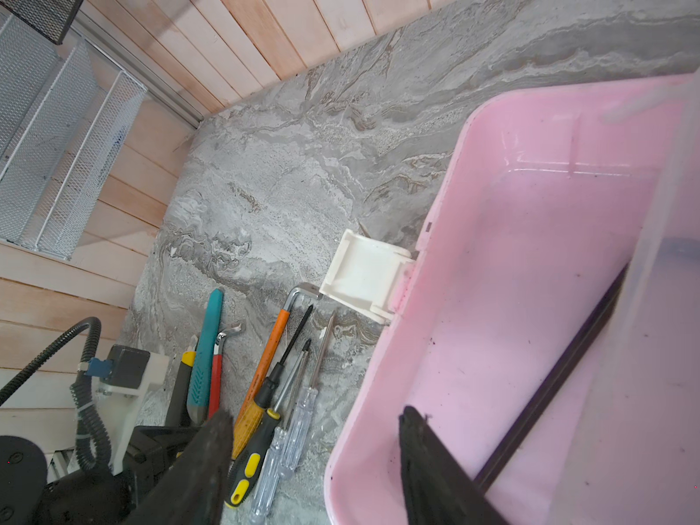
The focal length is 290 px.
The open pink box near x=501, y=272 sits 0.23 m from the camera.
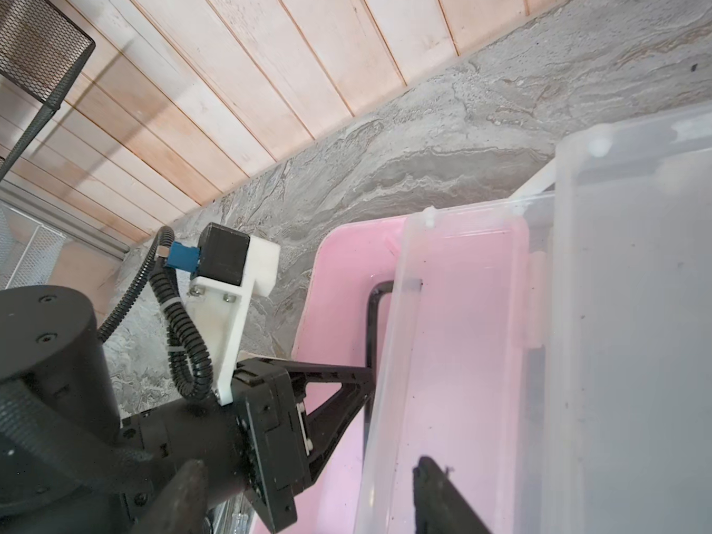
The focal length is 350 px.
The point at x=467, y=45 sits 0.44 m from the camera.
